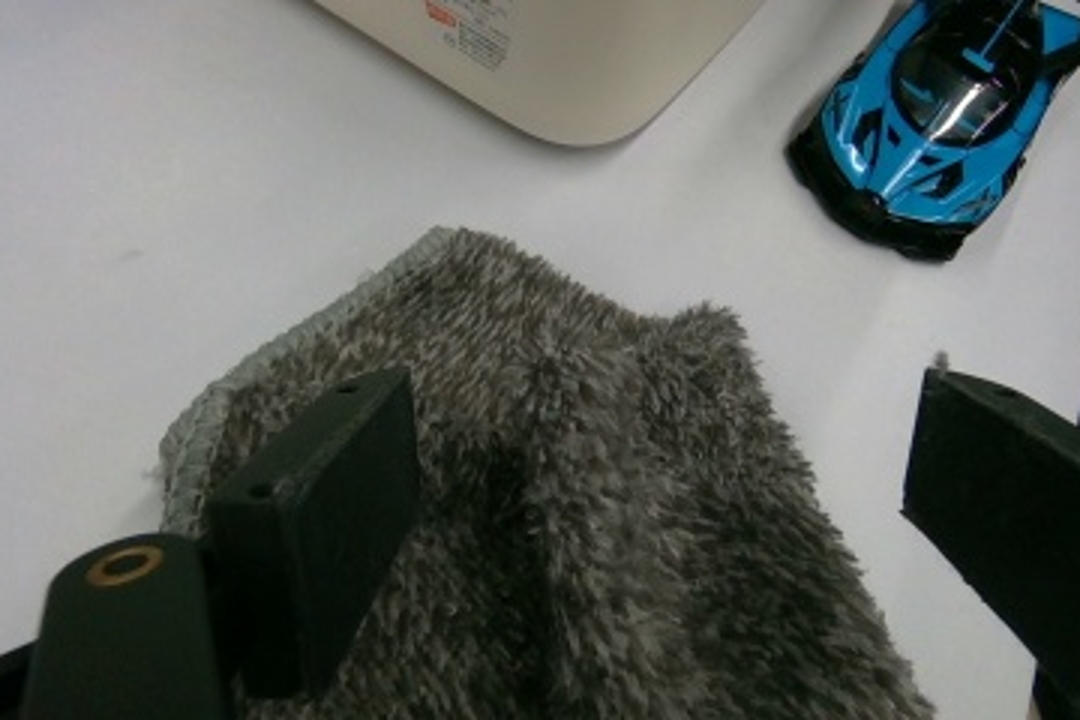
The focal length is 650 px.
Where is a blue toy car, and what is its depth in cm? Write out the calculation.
Location: (907, 151)
Opposite edges: (878, 43), (1024, 148)
Span in pixels = sqrt((1024 - 878)^2 + (148 - 43)^2) = 180 px
Actual span: about 6.2 cm
Distance from the camera = focal length * actual span / span in pixels = 650 * 6.2 / 180 = 22.4 cm
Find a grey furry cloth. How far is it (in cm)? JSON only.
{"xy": [625, 583], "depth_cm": 9.4}
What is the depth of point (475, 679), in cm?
10.5
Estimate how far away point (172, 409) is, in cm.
15.4
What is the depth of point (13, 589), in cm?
13.2
